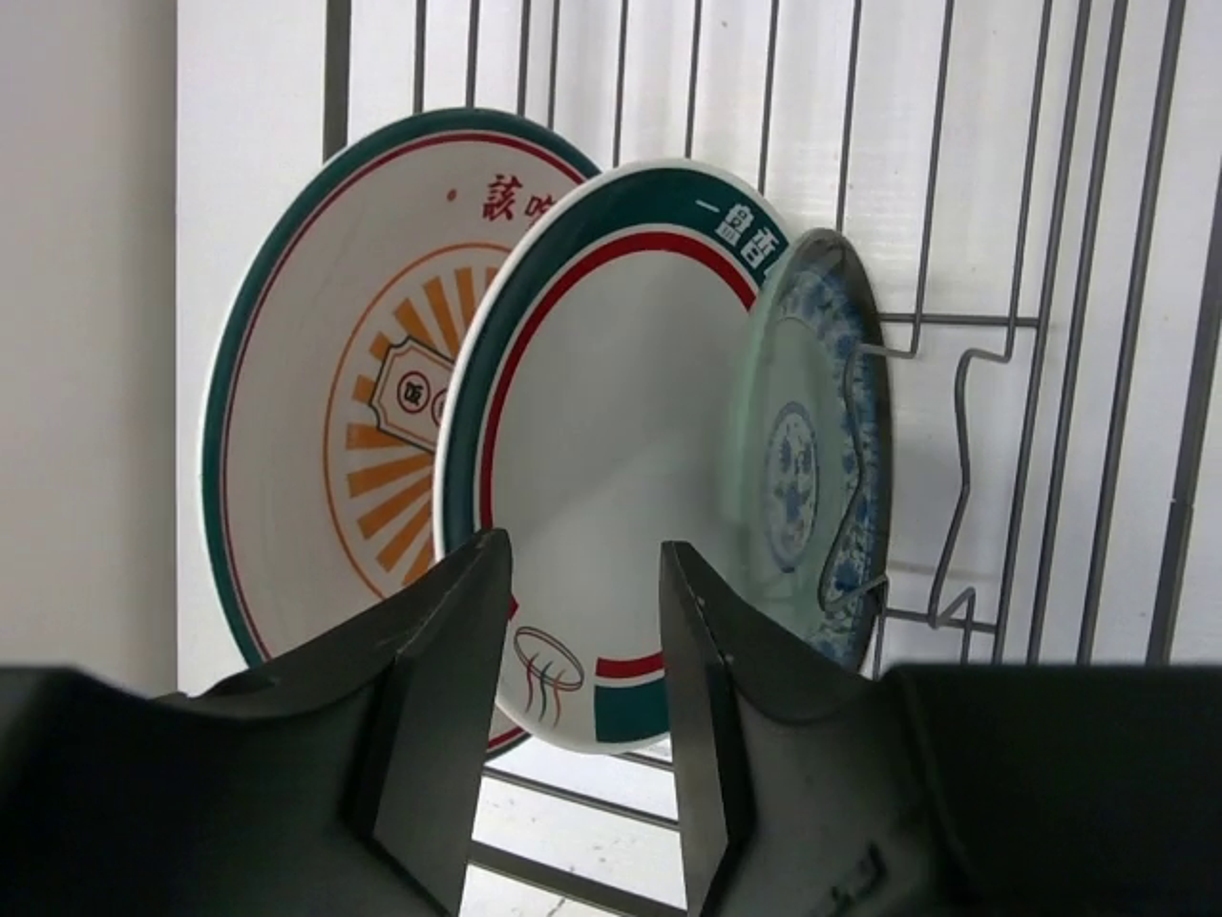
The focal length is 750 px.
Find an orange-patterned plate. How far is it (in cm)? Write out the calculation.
Pixel: (367, 281)
Edges: (240, 648), (469, 110)
Size in pixels = sqrt((469 - 240)^2 + (648 - 110)^2) = 585 px
Real size ≈ 14.9 cm
Distance = focal length * real size / size in pixels = 750 * 14.9 / 585 = 19.1 cm
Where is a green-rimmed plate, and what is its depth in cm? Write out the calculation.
Pixel: (583, 421)
Edges: (540, 735), (645, 164)
Size in pixels = sqrt((645 - 540)^2 + (735 - 164)^2) = 581 px
Real size ≈ 16.0 cm
Distance = focal length * real size / size in pixels = 750 * 16.0 / 581 = 20.7 cm
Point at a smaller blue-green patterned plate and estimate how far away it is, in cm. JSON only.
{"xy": [791, 469], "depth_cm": 22.7}
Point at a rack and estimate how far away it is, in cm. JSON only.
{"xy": [961, 612], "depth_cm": 29.4}
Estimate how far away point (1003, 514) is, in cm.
28.6
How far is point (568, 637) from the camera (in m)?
0.221
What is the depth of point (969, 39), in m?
0.276
